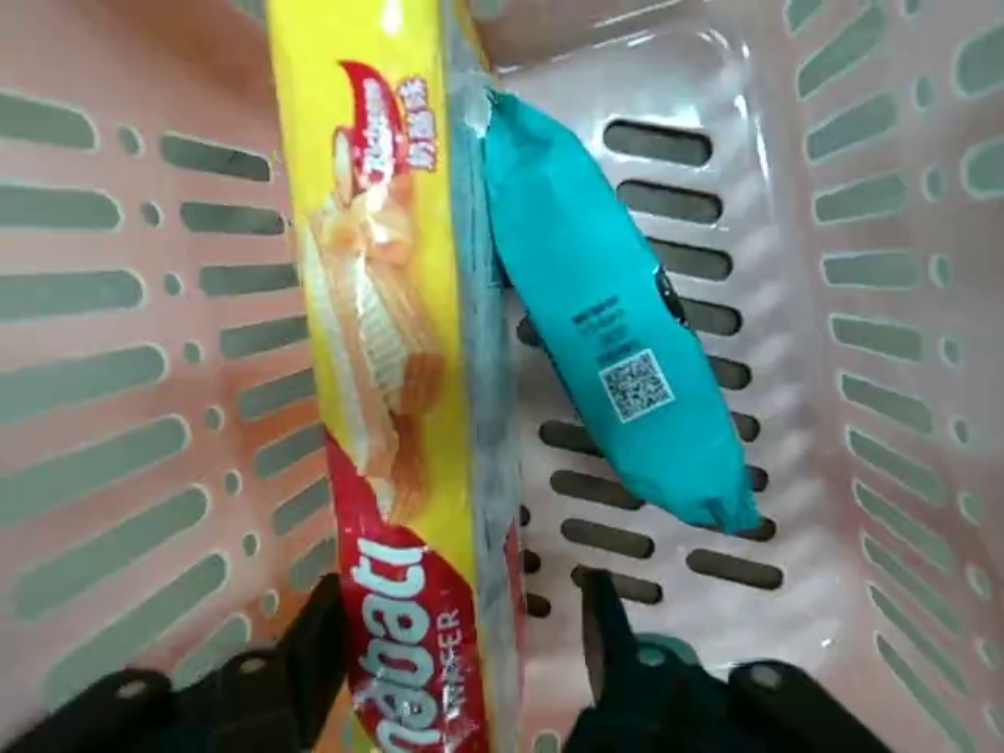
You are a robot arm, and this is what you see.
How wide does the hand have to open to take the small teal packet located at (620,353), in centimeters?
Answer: About 3.6 centimeters.
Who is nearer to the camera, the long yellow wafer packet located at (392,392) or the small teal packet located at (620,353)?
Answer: The long yellow wafer packet.
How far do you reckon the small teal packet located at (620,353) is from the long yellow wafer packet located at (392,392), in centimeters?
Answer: Just about 6.6 centimeters.
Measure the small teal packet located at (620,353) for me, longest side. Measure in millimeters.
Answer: Roughly 124 millimeters at its longest.
